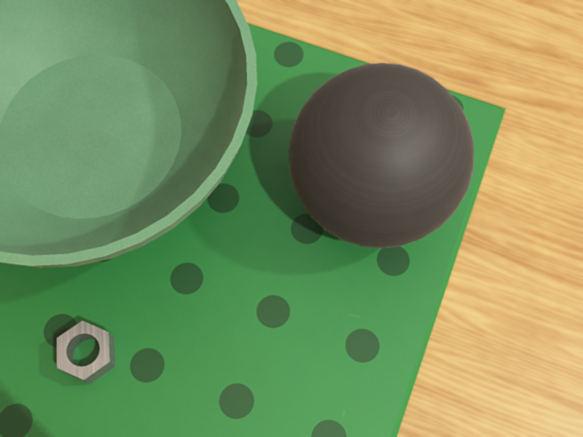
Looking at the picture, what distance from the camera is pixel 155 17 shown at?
27.6cm

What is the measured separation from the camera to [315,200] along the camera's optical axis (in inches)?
9.05

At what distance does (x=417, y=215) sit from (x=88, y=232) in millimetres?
106

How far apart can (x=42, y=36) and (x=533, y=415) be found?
2.595 feet

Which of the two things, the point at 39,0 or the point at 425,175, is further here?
the point at 39,0

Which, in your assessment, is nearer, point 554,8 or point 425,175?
point 425,175

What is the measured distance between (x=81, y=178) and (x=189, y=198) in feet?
0.199

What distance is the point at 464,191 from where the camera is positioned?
0.767ft

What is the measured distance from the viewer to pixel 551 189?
1.015 m

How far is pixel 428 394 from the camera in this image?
923 millimetres

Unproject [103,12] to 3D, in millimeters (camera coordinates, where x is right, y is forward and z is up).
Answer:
(-67, 279, 73)

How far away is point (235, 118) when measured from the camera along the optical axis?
0.247 meters

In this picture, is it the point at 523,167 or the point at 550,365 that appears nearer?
the point at 550,365

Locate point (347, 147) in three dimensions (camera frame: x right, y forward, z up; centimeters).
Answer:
(1.6, 21.7, 2.0)

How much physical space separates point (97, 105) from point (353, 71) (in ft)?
0.321

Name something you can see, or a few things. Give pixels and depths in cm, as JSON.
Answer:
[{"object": "ball", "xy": [381, 155], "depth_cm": 21.5}]

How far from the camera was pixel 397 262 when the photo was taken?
261 mm

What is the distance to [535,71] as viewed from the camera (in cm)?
107.7
